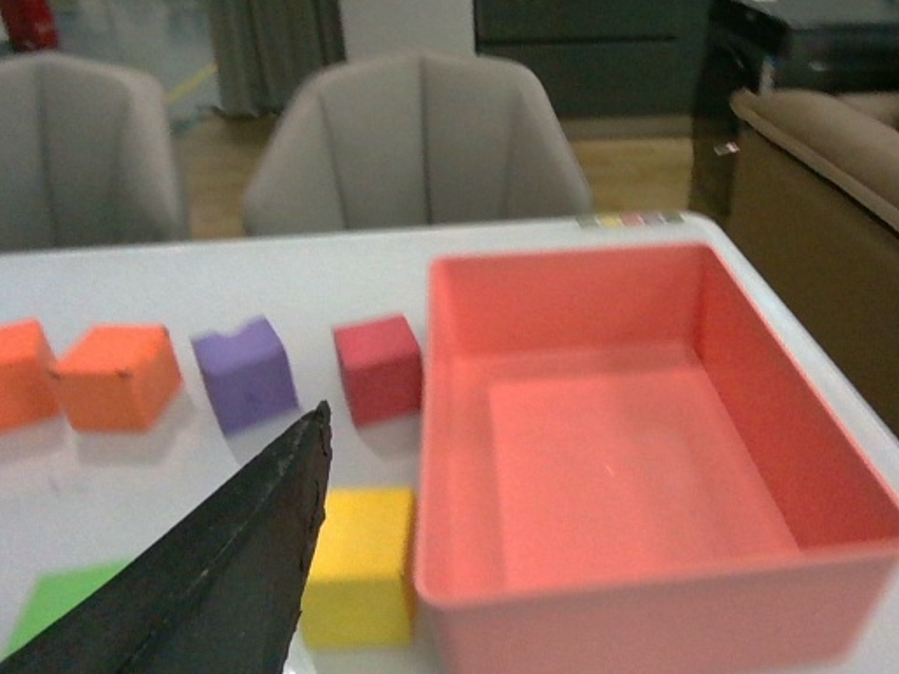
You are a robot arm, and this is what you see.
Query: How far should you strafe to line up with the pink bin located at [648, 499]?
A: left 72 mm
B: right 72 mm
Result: B
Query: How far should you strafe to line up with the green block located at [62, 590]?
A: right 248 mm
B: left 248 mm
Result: B
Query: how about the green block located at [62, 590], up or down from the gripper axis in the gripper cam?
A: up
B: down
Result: B
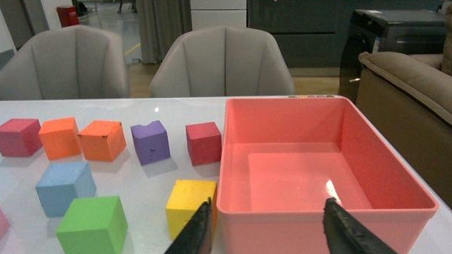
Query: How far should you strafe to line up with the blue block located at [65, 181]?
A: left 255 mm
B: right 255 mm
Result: A
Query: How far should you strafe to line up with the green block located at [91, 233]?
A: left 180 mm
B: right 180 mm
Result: A
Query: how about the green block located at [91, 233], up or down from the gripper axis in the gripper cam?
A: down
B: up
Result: A
